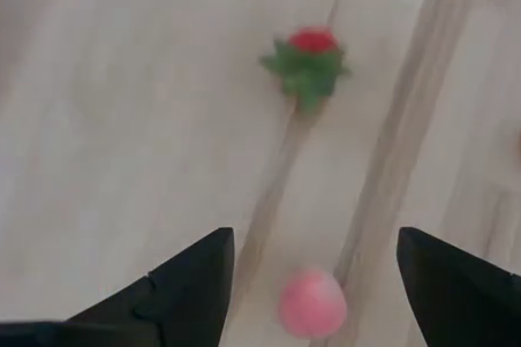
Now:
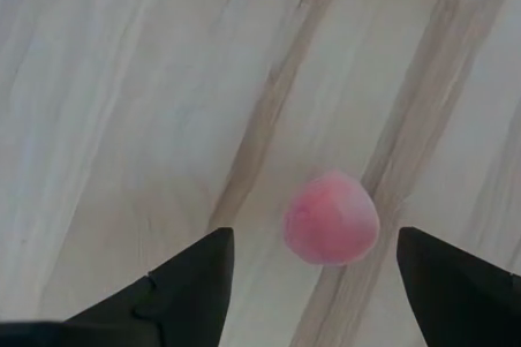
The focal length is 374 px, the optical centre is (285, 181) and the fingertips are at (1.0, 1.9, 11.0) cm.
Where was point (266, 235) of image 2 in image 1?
[265, 315]
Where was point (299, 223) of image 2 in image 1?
[288, 306]
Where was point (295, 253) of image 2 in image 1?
[287, 329]
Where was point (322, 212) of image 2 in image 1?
[303, 296]
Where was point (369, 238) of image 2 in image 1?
[341, 315]
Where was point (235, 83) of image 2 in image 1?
[239, 201]
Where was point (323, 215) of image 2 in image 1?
[304, 298]
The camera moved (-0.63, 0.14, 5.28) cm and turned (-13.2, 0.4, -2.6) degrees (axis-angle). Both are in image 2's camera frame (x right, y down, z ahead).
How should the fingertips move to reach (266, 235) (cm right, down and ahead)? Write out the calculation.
In image 1: (265, 315)
Lens distortion: small
Corrected for the turn = (265, 315) rotated by (13.2, -0.4, 2.6) degrees = (260, 223)
Parallax in y = 223 - 235 = -12 px
Pixels from centre = 223 - 181 = 42 px
Depth = (focal length * move down - pixels from centre * move ahead) / parallax = (374 * 0.14 - 42 * 5.28) / (-12) = (52.36 - 221.76) / (-12) = -169.4 / (-12) = 14.1 cm
Right of the camera = (x - centre x) * depth / focal length = (266 - 285) * 14.1 / 374 = -0.7 cm
Down from the camera = (y - centre y) * depth / focal length = (235 - 181) * 14.1 / 374 = 2.0 cm
Offset = (right, down, depth) - fingertips = (-0.7, 2.0, 14.1) - (1.0, 1.9, 11.0) = (-1.7, 0.1, 3.1) cm
Between the fingers? no
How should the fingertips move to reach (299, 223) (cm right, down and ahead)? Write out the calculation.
In image 1: (288, 306)
Lens distortion: small
Corrected for the turn = (288, 306) rotated by (13.2, -0.4, 2.6) degrees = (282, 216)
Parallax in x = 282 - 299 = -17 px
Pixels from centre = 282 - 285 = -3 px
Depth = (focal length * move right - pixels from centre * move ahead) / parallax = (374 * (-0.63) - (-3) * 5.28) / (-17) = (-235.62 - (-15.84)) / (-17) = -219.78 / (-17) = 12.9 cm
Right of the camera = (x - centre x) * depth / focal length = (299 - 285) * 12.9 / 374 = 0.5 cm
Down from the camera = (y - centre y) * depth / focal length = (223 - 181) * 12.9 / 374 = 1.4 cm
Offset = (right, down, depth) - fingertips = (0.5, 1.4, 12.9) - (1.0, 1.9, 11.0) = (-0.5, -0.5, 1.9) cm
Between the fingers? no
